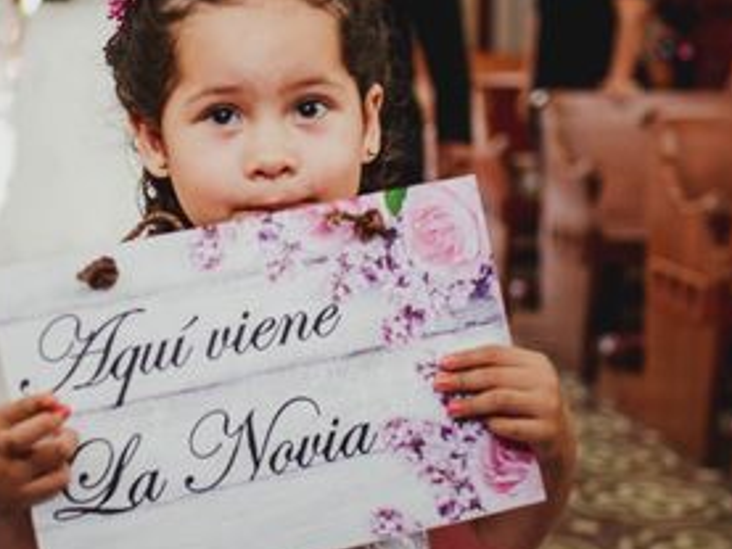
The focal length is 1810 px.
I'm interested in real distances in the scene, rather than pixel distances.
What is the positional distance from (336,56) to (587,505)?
3.32 metres

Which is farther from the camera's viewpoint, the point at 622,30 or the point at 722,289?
the point at 622,30

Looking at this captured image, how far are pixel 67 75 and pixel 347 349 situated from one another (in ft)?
10.6

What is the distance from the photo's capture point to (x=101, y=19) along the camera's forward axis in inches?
180

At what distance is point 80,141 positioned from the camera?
4626 millimetres

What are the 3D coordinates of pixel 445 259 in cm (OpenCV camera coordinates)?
(7, -1, 158)

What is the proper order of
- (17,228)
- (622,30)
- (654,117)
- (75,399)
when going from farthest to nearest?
(622,30) > (654,117) > (17,228) > (75,399)

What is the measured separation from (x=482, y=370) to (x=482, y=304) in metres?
0.06

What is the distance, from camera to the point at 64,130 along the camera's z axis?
183 inches

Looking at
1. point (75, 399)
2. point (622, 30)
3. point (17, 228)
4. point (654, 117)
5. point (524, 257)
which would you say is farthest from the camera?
point (524, 257)

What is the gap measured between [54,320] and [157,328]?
0.09 m

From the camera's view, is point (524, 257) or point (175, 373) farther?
point (524, 257)

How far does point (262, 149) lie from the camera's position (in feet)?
5.19

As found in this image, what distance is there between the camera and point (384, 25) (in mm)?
1750

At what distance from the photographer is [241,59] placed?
1.58 meters

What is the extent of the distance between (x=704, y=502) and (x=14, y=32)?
225 cm

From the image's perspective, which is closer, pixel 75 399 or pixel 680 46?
pixel 75 399

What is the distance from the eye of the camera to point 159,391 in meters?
1.53

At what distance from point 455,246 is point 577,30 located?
19.2ft

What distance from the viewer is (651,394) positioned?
5764 millimetres

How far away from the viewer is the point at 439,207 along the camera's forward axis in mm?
1591

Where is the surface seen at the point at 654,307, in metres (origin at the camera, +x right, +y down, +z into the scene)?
(0.90, 0.10, 5.70)

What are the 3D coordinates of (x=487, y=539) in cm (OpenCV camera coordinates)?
(11, 25, 171)
